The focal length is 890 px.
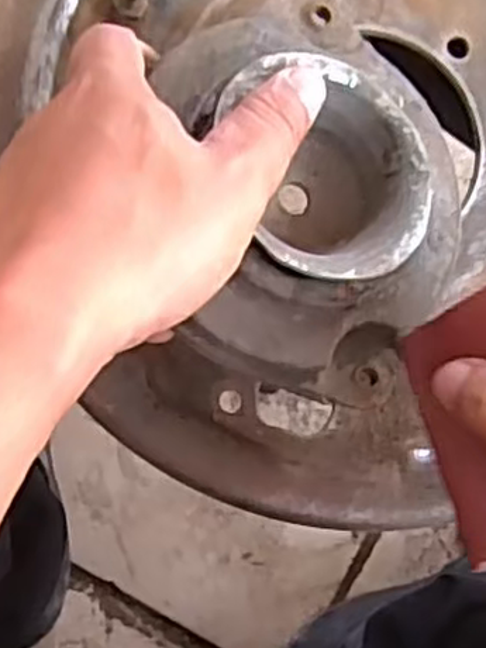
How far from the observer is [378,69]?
0.336 metres

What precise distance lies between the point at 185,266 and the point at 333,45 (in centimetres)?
14.2

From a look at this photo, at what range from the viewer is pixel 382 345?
0.327 meters

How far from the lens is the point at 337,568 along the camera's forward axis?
68.0 centimetres

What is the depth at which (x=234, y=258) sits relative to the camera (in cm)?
26.4

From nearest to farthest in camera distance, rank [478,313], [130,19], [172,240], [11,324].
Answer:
[11,324]
[172,240]
[478,313]
[130,19]

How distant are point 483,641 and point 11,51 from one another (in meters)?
0.389

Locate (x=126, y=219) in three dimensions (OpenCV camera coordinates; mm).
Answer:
(-31, -28, 240)

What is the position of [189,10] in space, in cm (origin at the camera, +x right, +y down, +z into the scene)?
(-2.1, -12.4, 36.5)

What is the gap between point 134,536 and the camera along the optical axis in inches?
26.16

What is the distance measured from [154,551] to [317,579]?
128 mm

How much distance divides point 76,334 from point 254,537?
0.480 meters

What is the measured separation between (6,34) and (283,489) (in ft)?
0.648

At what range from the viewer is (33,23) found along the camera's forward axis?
34.1cm

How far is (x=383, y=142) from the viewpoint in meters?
0.317

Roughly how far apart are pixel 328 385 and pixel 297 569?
0.397 m

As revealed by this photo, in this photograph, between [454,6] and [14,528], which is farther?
[14,528]

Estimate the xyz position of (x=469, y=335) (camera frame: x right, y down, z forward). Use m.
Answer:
(0.075, 0.004, 0.296)

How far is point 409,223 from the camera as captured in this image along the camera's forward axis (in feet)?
0.995

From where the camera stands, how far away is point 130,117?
25.8cm

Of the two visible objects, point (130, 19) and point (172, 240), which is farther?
point (130, 19)

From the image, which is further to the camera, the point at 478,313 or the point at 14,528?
the point at 14,528

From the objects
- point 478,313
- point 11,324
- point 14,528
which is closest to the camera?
point 11,324
